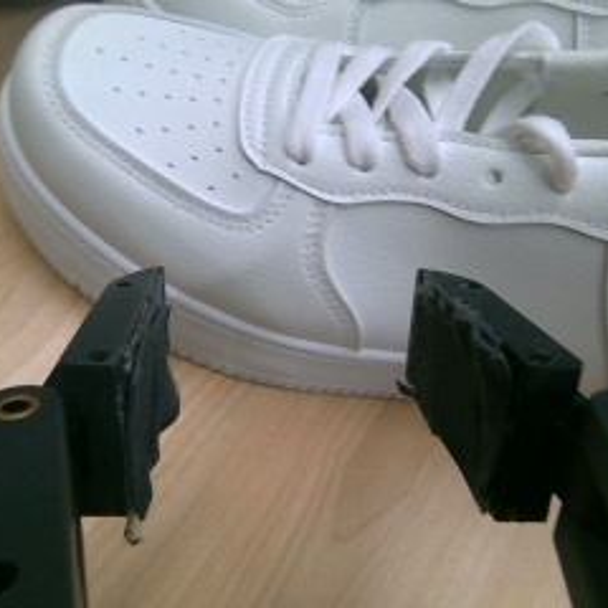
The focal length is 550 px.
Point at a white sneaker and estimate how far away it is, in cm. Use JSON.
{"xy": [203, 158], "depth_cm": 14.9}
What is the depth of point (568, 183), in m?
0.131
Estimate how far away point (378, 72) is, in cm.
15.6
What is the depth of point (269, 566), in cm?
16.1
